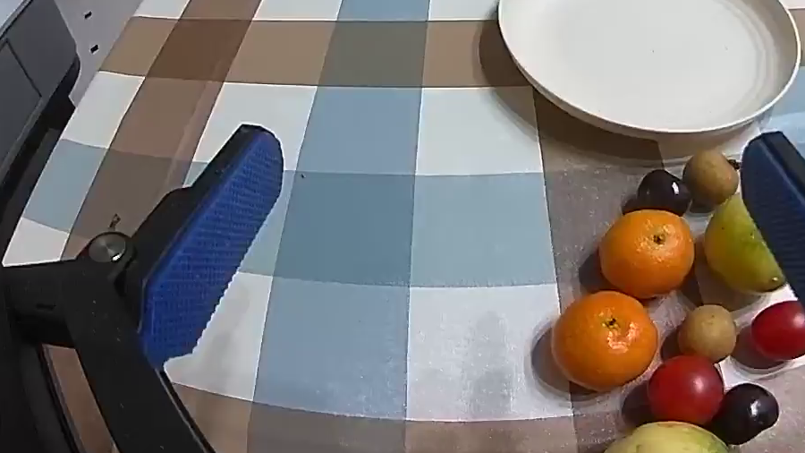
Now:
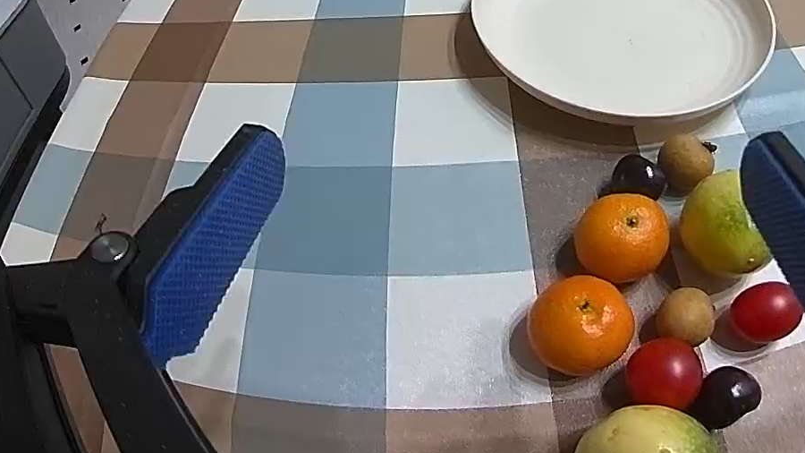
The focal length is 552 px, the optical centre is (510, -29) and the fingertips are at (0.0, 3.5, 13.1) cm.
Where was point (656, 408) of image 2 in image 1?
[679, 424]
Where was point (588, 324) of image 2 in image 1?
[614, 340]
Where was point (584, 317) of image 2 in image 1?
[610, 333]
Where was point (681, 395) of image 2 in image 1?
[701, 411]
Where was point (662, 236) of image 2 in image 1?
[687, 253]
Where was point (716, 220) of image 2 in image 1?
[741, 238]
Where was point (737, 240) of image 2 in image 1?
[761, 258]
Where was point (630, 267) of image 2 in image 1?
[654, 283]
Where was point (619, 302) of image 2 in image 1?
[643, 318]
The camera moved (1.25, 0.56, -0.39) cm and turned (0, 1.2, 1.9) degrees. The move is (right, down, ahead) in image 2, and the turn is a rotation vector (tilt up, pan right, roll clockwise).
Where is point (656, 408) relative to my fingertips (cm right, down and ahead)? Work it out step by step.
Match in image 1: (679, 424)
Lens distortion: too large to triangulate
Estimated depth ~ 16.3 cm
Right of the camera ~ 5.9 cm
Down from the camera ~ 17.5 cm
From the fingertips = (right, down, depth) - fingertips = (5.9, 17.5, 16.3) - (0.0, 3.5, 13.1) = (5.9, 14.0, 3.2) cm
Between the fingers? no
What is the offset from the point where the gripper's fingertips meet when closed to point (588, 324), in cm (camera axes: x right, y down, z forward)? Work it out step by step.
Match in image 1: (614, 340)
Lens distortion: too large to triangulate
Estimated depth ~ 20.3 cm
Right of the camera ~ 3.4 cm
Down from the camera ~ 15.4 cm
From the fingertips = (right, down, depth) - fingertips = (3.4, 15.4, 20.3) - (0.0, 3.5, 13.1) = (3.4, 11.9, 7.2) cm
Between the fingers? no
